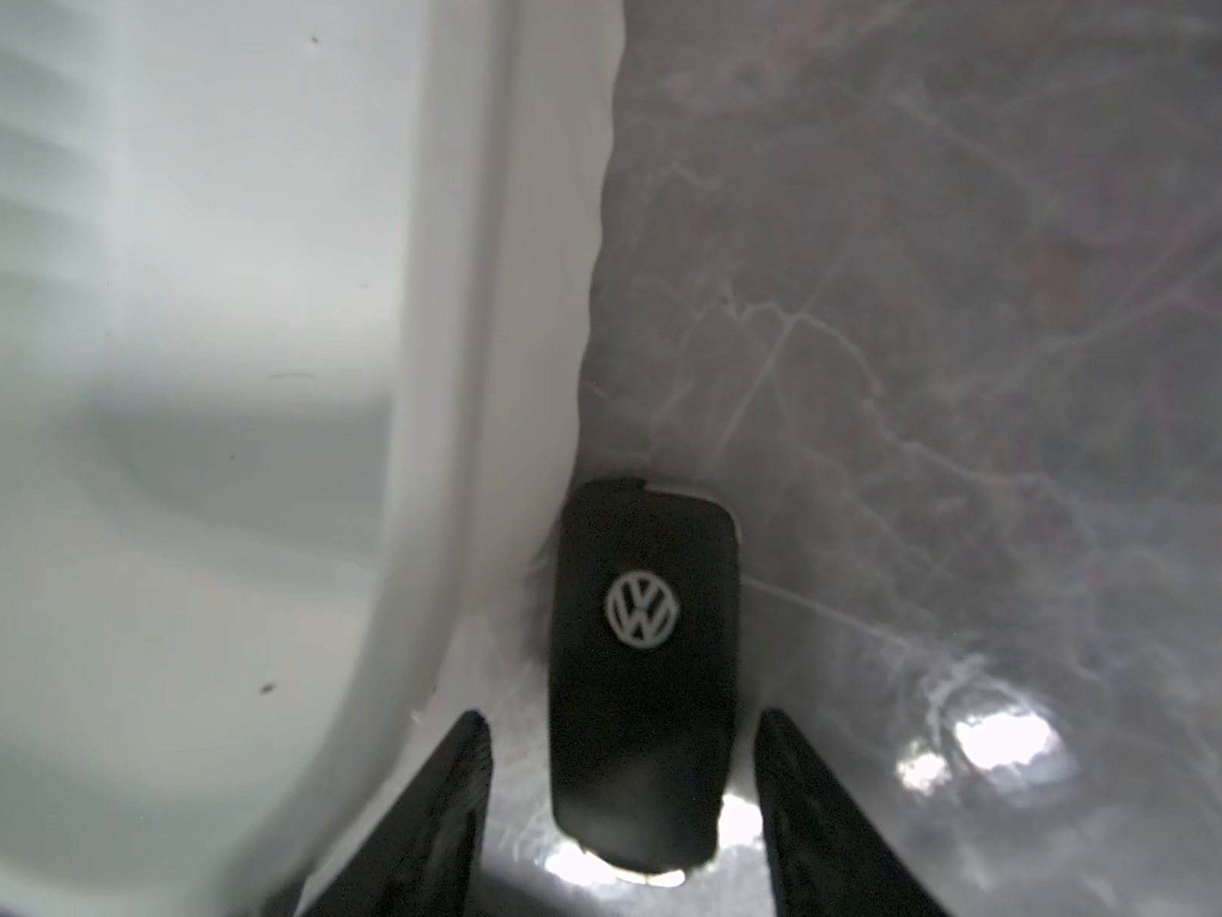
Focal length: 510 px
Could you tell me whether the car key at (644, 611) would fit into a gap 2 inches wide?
Yes.
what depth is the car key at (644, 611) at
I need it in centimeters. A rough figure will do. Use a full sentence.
The car key at (644, 611) appears at a camera distance of 8 centimeters.
